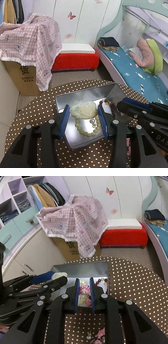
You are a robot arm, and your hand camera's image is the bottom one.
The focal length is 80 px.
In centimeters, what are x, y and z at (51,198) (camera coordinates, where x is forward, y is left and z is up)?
(78.6, 44.9, 85.3)

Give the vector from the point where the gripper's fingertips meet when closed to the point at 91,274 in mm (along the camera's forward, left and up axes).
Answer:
(78, -19, 3)

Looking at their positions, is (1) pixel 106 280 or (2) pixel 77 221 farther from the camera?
(2) pixel 77 221

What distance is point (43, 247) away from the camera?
0.819 metres

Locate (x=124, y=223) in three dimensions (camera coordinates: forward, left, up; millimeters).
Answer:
(974, -580, 528)

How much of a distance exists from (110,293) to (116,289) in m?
0.017

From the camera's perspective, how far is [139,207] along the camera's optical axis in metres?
0.845

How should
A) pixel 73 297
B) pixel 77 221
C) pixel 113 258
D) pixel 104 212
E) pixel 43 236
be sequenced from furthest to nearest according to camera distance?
pixel 104 212
pixel 43 236
pixel 77 221
pixel 113 258
pixel 73 297

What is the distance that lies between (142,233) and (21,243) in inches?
59.28

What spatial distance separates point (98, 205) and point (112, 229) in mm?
386

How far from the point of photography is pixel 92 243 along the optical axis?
0.774m

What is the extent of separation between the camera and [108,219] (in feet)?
3.895

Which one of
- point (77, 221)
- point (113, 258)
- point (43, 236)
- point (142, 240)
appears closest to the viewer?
point (113, 258)

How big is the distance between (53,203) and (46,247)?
61.7 cm

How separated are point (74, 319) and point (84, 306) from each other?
0.138ft

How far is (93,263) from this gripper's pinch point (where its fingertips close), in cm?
5.7

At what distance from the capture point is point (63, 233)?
2.395 feet

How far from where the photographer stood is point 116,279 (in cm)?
19.3

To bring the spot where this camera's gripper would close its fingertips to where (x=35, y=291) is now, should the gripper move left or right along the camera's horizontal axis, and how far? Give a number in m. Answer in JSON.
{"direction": "left", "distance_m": 0.067}

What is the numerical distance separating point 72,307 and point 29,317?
0.044 m

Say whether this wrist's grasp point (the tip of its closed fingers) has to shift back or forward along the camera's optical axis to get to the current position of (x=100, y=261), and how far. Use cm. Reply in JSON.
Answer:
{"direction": "forward", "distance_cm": 3.6}

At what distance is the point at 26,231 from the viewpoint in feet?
2.238

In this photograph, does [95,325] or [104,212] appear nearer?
[95,325]

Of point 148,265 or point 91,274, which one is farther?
point 148,265

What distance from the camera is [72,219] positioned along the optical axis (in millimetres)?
607

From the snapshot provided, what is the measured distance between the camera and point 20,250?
559 mm

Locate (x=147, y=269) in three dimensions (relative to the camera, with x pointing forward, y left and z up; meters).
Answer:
(0.174, -0.182, -0.024)
